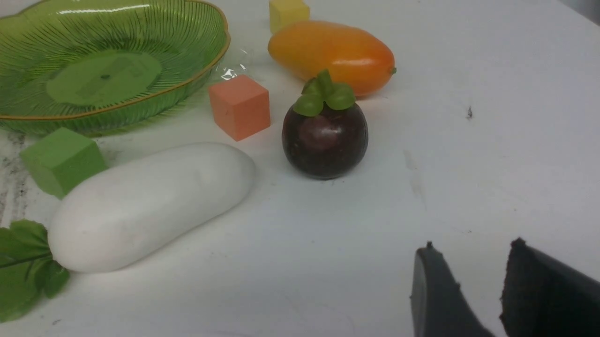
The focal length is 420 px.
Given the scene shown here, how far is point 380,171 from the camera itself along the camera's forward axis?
0.326 meters

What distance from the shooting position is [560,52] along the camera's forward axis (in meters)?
0.479

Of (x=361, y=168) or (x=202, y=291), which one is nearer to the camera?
(x=202, y=291)

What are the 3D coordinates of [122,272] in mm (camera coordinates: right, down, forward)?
(-112, 58, 257)

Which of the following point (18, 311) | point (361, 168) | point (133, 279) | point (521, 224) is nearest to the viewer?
point (18, 311)

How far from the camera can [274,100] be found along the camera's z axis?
0.399 metres

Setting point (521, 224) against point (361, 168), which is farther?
point (361, 168)

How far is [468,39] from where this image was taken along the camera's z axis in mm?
500

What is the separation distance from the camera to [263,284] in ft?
0.822

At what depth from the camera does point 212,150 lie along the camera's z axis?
274mm

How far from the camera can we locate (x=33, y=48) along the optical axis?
428 mm

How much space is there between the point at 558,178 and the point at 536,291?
0.264m

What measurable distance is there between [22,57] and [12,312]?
0.303 meters

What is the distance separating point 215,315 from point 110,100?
24.9cm

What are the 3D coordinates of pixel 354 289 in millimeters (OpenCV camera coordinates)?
(27, 66, 248)

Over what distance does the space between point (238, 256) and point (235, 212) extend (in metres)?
0.038

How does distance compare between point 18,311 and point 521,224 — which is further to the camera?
point 521,224

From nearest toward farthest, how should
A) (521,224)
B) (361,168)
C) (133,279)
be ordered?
(133,279) → (521,224) → (361,168)

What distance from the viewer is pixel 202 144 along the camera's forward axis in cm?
28.1

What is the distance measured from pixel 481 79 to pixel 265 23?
0.872 feet

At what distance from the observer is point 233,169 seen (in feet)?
0.894

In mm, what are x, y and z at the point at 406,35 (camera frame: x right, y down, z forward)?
(116, -168, 507)

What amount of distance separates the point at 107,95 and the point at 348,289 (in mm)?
293
